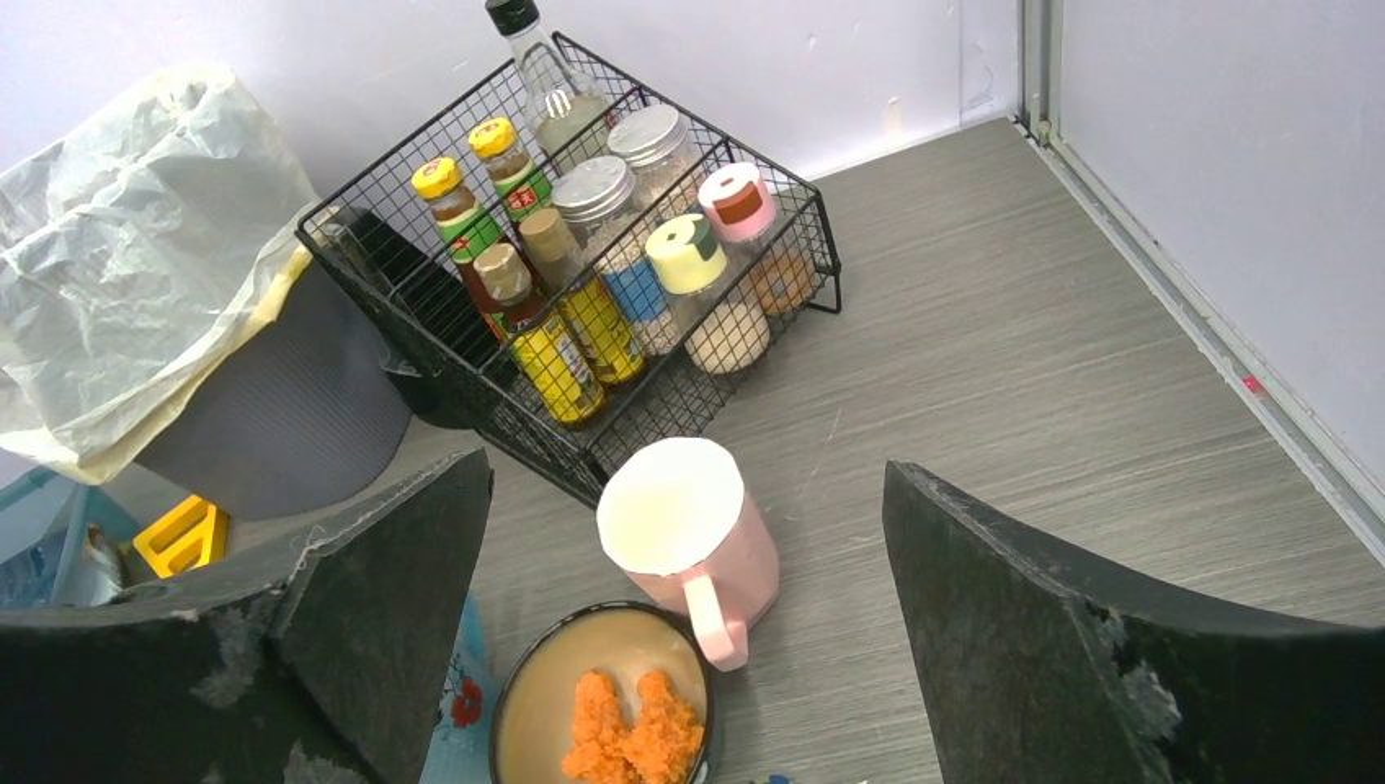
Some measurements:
Q: How long is the pink mug in actual size? Answer in millimeters. Use a full sentence.
A: The actual length of the pink mug is close to 116 mm.
Q: Say how far the bowl seen at (623,637) is from the pink mug seen at (680,526). Answer in millimeters. Use a full sentence.
A: The distance of the bowl seen at (623,637) from the pink mug seen at (680,526) is about 92 mm.
Q: For a 39 mm opening, is the pink mug narrow enough? True or false?
A: false
